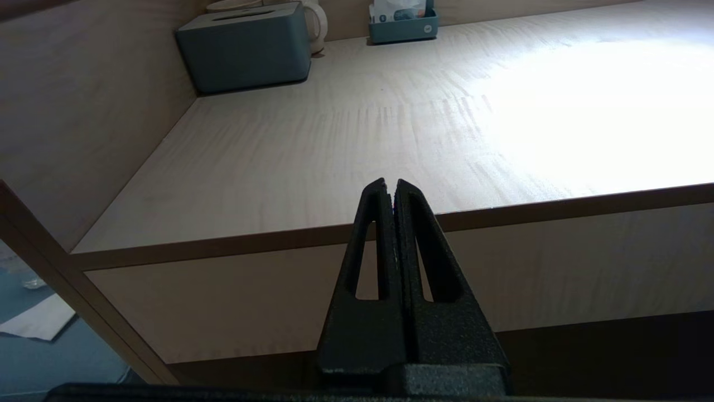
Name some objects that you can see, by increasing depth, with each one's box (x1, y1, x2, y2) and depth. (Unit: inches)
1. teal storage box: [175, 2, 311, 94]; 19.4 in
2. white paper sheet: [0, 294, 75, 341]; 21.4 in
3. teal storage box: [369, 0, 439, 44]; 24.1 in

